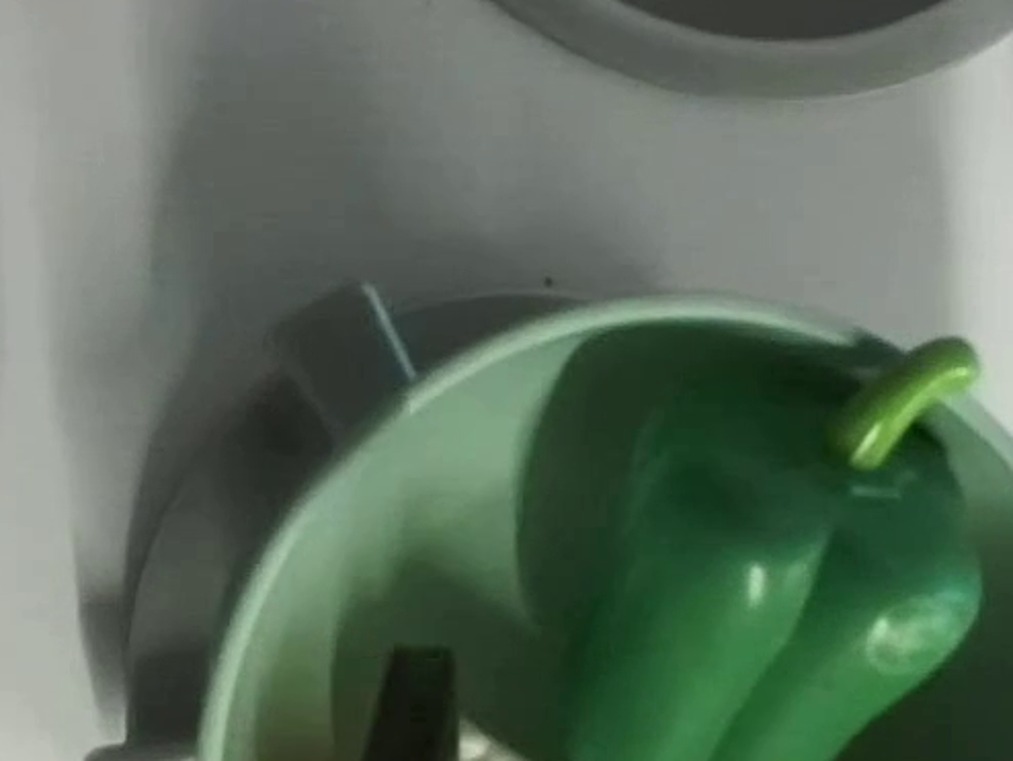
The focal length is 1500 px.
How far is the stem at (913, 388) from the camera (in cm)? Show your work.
Real span ≈ 1.9 cm
Endpoints: (843, 452), (966, 341)
Apparent span = √((966 - 843)² + (452 - 341)²) = 166 px
Distance from the camera = focal length · real span / apparent span = 1500 · 1.9 / 166 = 17.2 cm
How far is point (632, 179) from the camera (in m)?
0.255
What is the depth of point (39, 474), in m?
0.239
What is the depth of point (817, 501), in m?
0.173
